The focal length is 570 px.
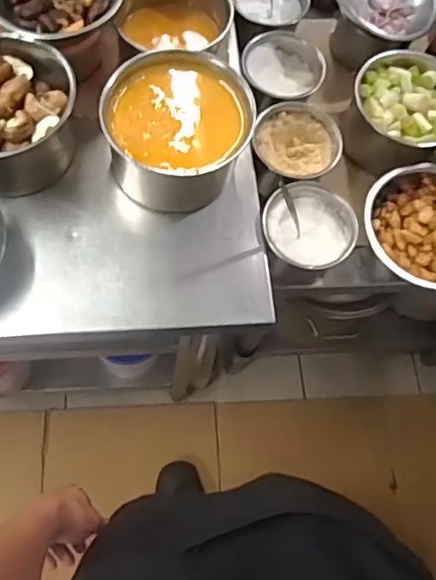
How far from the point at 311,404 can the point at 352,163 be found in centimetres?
84.7

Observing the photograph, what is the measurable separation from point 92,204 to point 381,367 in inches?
42.26

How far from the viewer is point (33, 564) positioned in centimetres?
50.1

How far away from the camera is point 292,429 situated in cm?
151.5

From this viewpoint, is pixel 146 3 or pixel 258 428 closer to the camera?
pixel 146 3

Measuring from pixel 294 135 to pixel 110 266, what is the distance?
1.070ft

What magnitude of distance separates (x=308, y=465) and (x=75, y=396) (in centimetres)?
60.2

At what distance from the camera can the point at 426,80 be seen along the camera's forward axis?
80.8cm

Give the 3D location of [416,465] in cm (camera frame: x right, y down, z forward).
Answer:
(47.6, 41.7, 148.9)

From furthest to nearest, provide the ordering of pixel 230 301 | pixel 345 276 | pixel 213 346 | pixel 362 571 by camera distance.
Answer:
pixel 213 346
pixel 345 276
pixel 230 301
pixel 362 571

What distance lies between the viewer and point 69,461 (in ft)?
4.685

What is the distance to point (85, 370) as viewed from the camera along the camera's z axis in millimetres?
1341

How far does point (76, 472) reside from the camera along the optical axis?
1.418 metres

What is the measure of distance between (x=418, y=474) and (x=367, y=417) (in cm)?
16.6

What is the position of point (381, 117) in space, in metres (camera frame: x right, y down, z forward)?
(0.223, -0.239, 0.782)

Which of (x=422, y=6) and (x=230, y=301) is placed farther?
(x=422, y=6)

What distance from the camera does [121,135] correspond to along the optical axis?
0.628 meters

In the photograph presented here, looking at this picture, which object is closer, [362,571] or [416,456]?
[362,571]

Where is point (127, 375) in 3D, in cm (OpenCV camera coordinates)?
(-20.4, 18.7, 130.7)

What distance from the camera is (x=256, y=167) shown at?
754 millimetres

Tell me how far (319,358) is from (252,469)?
328mm

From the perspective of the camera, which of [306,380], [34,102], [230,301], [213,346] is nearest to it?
[34,102]

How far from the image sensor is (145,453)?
4.760 ft
